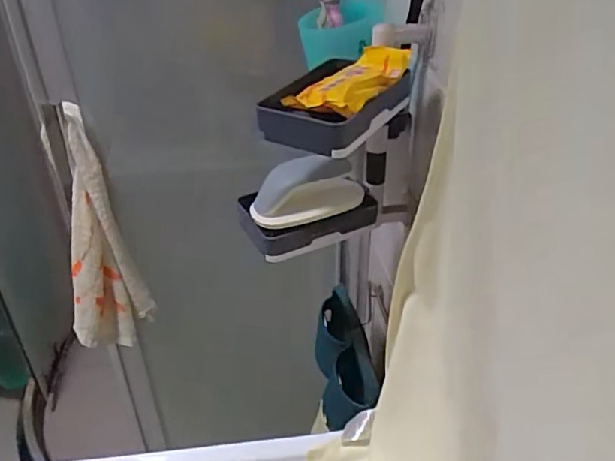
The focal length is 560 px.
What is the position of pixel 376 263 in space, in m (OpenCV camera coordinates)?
(0.096, 0.046, 0.796)

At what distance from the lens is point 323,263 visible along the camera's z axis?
1024 mm

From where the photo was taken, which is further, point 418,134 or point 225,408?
point 225,408

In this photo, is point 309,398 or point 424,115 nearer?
point 424,115

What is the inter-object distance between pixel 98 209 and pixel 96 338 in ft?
0.653

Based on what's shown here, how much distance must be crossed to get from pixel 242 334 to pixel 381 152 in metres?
0.710

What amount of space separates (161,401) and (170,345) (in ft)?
0.466

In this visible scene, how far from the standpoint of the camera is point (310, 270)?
104.4cm

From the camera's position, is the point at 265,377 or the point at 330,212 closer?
the point at 330,212

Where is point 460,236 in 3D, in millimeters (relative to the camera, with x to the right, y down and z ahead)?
(117, 5, 440)

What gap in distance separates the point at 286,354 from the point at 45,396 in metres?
0.850

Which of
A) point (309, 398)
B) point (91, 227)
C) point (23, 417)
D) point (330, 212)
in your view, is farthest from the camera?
point (23, 417)

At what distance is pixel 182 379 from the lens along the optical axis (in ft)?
4.054

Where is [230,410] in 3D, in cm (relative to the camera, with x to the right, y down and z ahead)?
(-17.0, 39.8, 123.7)

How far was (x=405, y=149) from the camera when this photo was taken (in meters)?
0.607

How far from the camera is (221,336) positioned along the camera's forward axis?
46.96 inches

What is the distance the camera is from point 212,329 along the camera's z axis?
1188 millimetres

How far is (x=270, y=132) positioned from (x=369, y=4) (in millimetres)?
211

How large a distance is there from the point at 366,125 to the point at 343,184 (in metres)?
0.137

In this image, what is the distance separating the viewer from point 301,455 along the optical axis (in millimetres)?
588

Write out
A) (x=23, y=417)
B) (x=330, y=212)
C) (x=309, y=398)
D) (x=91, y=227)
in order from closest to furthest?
(x=330, y=212), (x=91, y=227), (x=309, y=398), (x=23, y=417)

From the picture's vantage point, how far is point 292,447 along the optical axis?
59.3 cm

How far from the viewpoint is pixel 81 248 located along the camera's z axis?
757 millimetres
